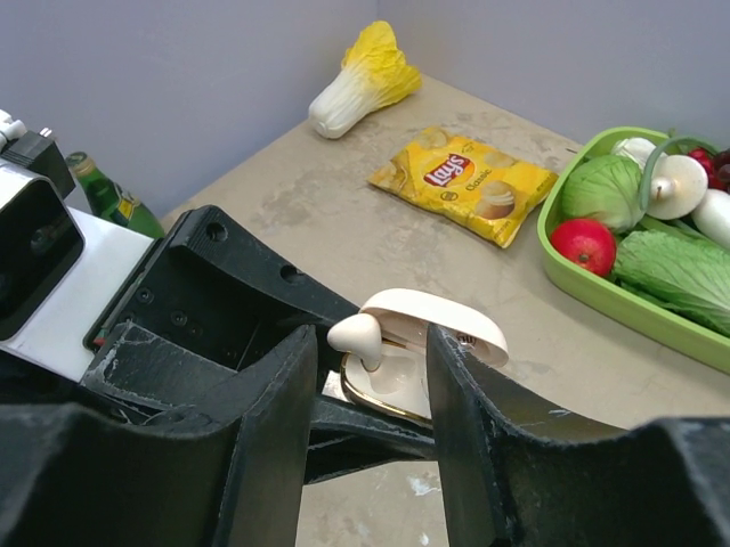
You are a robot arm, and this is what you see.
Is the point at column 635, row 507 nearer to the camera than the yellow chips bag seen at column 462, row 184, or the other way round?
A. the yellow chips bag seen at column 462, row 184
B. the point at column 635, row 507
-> B. the point at column 635, row 507
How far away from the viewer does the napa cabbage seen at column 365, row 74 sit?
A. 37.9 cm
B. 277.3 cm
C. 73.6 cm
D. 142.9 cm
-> C. 73.6 cm
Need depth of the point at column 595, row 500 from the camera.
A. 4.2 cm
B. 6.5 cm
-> A. 4.2 cm
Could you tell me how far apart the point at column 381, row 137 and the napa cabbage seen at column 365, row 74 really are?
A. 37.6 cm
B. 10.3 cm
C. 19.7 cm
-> B. 10.3 cm
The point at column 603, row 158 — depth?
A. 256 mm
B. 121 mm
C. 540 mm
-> C. 540 mm
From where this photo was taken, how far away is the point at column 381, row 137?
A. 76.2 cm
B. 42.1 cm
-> A. 76.2 cm
